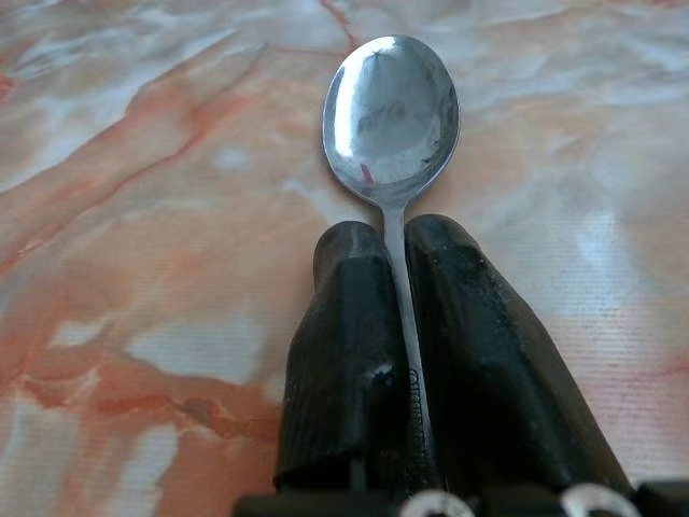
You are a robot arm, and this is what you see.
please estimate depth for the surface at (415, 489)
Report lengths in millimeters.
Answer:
74 mm
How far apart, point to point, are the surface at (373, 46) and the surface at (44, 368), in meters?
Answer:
0.129 m
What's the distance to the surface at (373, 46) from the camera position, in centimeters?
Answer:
14.0 cm
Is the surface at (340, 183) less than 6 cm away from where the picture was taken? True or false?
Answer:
false
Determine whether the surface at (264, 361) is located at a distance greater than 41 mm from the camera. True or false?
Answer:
true
